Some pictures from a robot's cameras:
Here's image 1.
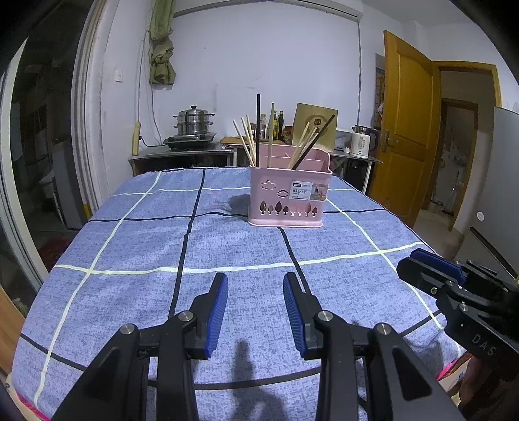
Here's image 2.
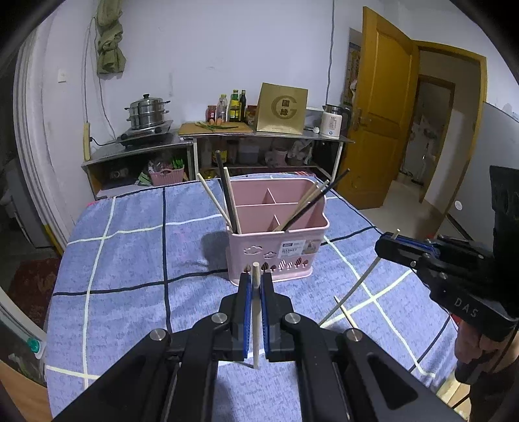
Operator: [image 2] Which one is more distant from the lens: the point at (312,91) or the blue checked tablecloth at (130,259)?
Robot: point at (312,91)
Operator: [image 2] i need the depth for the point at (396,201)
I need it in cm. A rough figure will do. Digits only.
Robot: 217
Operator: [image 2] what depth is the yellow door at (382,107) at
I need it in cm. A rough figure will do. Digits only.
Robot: 118
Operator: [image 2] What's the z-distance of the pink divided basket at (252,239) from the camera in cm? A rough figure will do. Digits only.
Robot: 26
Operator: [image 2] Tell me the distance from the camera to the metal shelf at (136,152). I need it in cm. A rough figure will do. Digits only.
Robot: 92
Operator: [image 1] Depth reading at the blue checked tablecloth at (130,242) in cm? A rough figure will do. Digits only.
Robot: 29
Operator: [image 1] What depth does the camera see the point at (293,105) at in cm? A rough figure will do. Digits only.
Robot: 145
